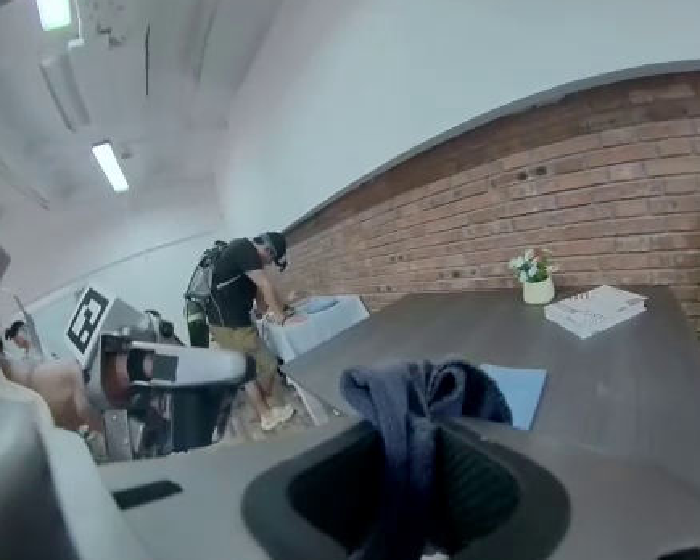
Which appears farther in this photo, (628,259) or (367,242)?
(367,242)

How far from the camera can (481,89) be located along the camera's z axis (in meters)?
0.614

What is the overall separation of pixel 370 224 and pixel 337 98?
722 millimetres

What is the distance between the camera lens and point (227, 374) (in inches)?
7.15

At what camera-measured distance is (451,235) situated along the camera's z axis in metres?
1.030

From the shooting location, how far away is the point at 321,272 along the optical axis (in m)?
2.150

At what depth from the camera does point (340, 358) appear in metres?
0.839

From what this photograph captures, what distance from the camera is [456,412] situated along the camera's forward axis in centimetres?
9.3

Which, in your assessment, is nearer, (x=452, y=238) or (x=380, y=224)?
(x=452, y=238)

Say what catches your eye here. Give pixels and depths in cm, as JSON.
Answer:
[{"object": "cloth", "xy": [407, 419], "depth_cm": 8.6}, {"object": "notebook", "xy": [525, 391], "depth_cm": 34.3}]

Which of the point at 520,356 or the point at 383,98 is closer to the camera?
the point at 520,356

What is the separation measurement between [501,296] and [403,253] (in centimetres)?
60.9

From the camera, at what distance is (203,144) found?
3.068m

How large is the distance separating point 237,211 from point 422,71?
3011 millimetres

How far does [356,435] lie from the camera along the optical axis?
0.263 feet

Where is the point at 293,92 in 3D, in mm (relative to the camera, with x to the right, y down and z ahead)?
(-432, -1246, 1455)

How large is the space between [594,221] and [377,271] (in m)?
1.179

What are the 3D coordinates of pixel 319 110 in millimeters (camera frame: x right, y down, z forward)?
(-216, -981, 1298)
